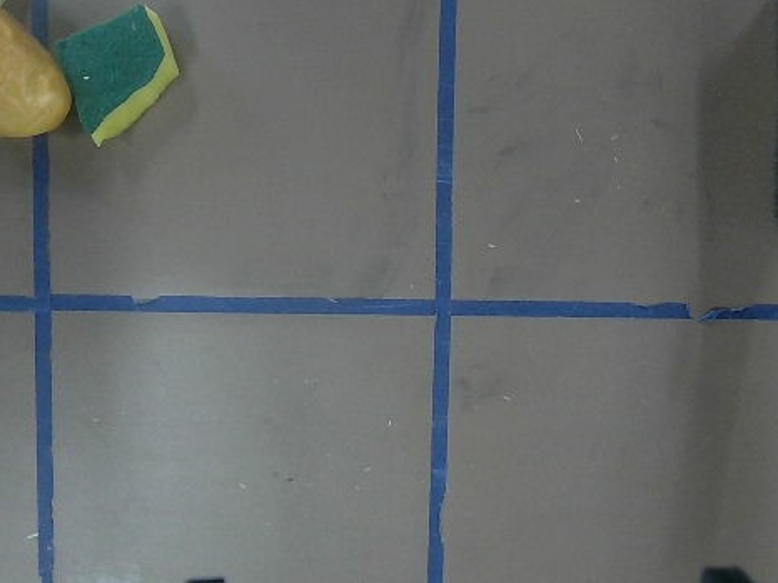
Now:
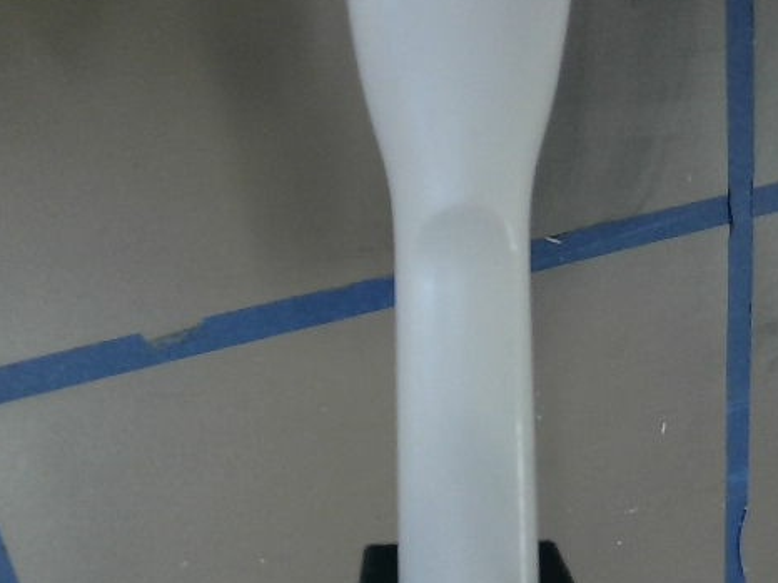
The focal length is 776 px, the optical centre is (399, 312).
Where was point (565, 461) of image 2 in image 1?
[328, 425]
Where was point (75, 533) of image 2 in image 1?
[80, 382]
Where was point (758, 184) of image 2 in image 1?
[453, 298]
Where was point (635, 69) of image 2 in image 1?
[382, 226]
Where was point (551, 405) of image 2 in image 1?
[323, 389]
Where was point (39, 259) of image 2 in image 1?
[99, 254]
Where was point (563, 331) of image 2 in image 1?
[333, 350]
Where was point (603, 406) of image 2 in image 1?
[353, 399]
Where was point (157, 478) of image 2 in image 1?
[121, 366]
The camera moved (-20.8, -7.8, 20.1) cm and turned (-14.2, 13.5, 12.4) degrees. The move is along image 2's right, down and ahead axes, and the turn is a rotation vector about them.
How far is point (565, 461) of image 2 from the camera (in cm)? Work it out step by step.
In image 1: (328, 425)
Lens distortion: small
Without the rotation = (328, 425) rotated by (14.2, -13.5, -12.4) degrees = (144, 267)
Parallax in x = 144 - 565 = -421 px
Pixels from centre = 144 - 399 = -255 px
Depth = (focal length * move right - pixels from centre * move ahead) / parallax = (776 * (-20.8) - (-255) * 20.1) / (-421) = (-16140.8 - (-5125.5)) / (-421) = -11015.3 / (-421) = 26.2 cm
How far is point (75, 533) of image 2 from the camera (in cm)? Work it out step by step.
In image 1: (80, 382)
Lens distortion: small
Without the rotation = (80, 382) rotated by (14.2, -13.5, -12.4) degrees = (-154, 284)
Parallax in y = 284 - 533 = -249 px
Pixels from centre = 284 - 312 = -28 px
Depth = (focal length * move down - pixels from centre * move ahead) / parallax = (776 * (-7.8) - (-28) * 20.1) / (-249) = (-6052.8 - (-562.8)) / (-249) = -5490 / (-249) = 22.0 cm
